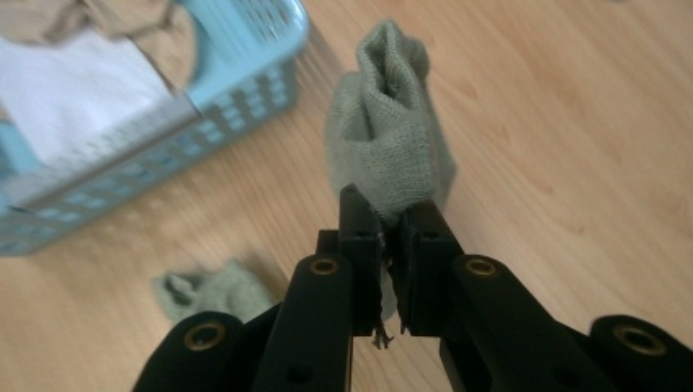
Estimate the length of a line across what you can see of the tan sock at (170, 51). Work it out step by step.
Real size: about 3.4 cm
Endpoints: (154, 65), (194, 32)
Apparent size = sqrt((194 - 154)^2 + (65 - 32)^2) = 52 px
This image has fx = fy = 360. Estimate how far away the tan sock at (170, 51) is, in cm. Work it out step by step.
Depth = focal length * real size / apparent size = 360 * 3.4 / 52 = 23.5 cm
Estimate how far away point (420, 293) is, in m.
0.08
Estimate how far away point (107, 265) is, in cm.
21.1
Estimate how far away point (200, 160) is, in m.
0.23
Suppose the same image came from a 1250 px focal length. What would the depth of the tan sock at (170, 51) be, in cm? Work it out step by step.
Depth = focal length * real size / apparent size = 1250 * 3.4 / 52 = 81.7 cm
